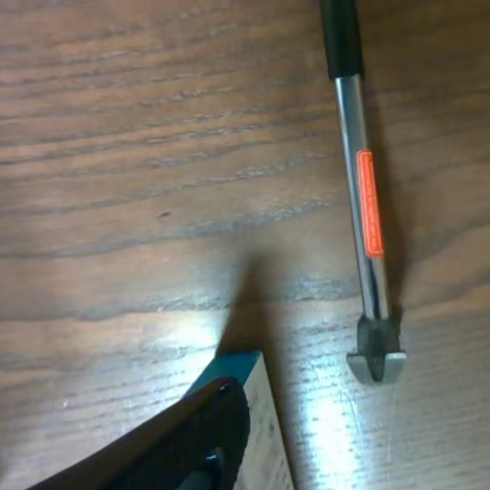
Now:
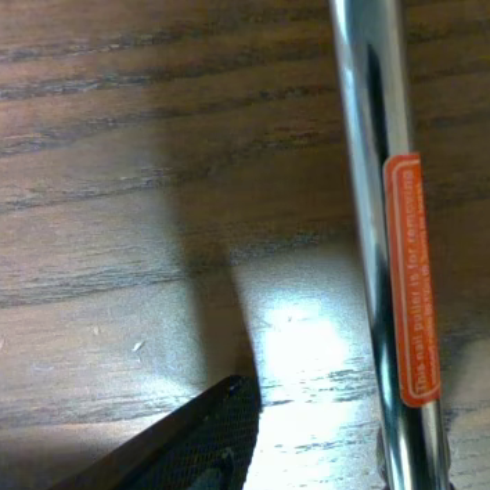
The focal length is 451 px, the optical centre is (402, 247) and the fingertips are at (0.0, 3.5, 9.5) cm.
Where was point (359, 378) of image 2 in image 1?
[347, 285]
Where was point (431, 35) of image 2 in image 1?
[381, 107]
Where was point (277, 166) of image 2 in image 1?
[310, 167]
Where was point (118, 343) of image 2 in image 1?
[223, 262]
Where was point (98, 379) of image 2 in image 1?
[211, 283]
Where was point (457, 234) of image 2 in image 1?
[398, 202]
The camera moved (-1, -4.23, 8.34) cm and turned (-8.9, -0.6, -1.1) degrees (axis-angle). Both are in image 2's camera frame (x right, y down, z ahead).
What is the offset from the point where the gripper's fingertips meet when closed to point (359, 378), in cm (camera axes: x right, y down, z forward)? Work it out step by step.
In image 1: (347, 285)
Lens distortion: small
With the camera's turn undone = (347, 285) rotated by (8.9, 0.6, 1.1) degrees = (352, 214)
Shift in y = 214 - 378 = -164 px
Pixels from centre = 214 - 247 = -33 px
Depth = (focal length × move down - pixels from centre × move ahead) / shift = (451 × (-4.23) - (-33) × 8.34) / (-164) = (-1907.73 - (-275.22)) / (-164) = -1632.51 / (-164) = 10.0 cm
Right of the camera = (x - centre x) × depth / focal length = (359 - 402) × 10.0 / 451 = -1.0 cm
Down from the camera = (y - centre y) × depth / focal length = (378 - 247) × 10.0 / 451 = 2.9 cm
From the fingertips = (right, down, depth) - fingertips = (-1.0, 2.9, 10.0) - (0.0, 3.5, 9.5) = (-1.0, -0.6, 0.5) cm
Between the fingers? maybe
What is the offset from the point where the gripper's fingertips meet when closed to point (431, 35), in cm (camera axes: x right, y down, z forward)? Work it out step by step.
In image 1: (381, 107)
Lens distortion: small
With the camera's turn undone = (381, 107) rotated by (8.9, 0.6, 1.1) degrees = (388, 25)
Shift in x = 388 - 431 = -43 px
Pixels from centre = 388 - 402 = -14 px
Depth = (focal length × move right - pixels from centre × move ahead) / shift = (451 × (-1) - (-14) × 8.34) / (-43) = (-451 - (-116.76)) / (-43) = -334.24 / (-43) = 7.8 cm
Right of the camera = (x - centre x) × depth / focal length = (431 - 402) × 7.8 / 451 = 0.5 cm
Down from the camera = (y - centre y) × depth / focal length = (35 - 247) × 7.8 / 451 = -3.7 cm
From the fingertips = (right, down, depth) - fingertips = (0.5, -3.7, 7.8) - (0.0, 3.5, 9.5) = (0.5, -7.2, -1.7) cm
Between the fingers? no
